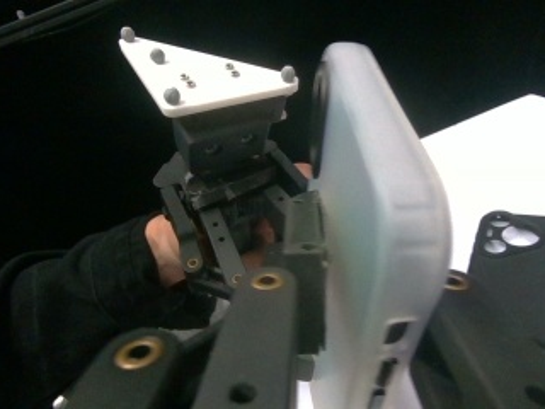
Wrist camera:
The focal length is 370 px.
### How far does the point at <215, 58> lie from the point of view of this shot? I need it in cm. Digits only.
17.6

### How far does the point at <506, 241> lie from the point of view of this shot? I need it in cm. Digits only.
30.9

### How far does the point at <16, 26> lie from the point of view of this shot? I need it in cm. Digits only.
82.7

### How far does the point at <433, 258> lie from the point of view of this shot? I need it in cm. Digits only.
5.9

### How far does the black phone case seen at <527, 273> lie from the point of view of this shot? I need it in cm. Digits only.
27.6

### How far does the point at <65, 126> lie from the point of view of this shot? I need it in cm. Digits only.
93.3

### How far is the point at <65, 126> located from the point at <201, 224>? I need it in cm. Digits only.
89.4

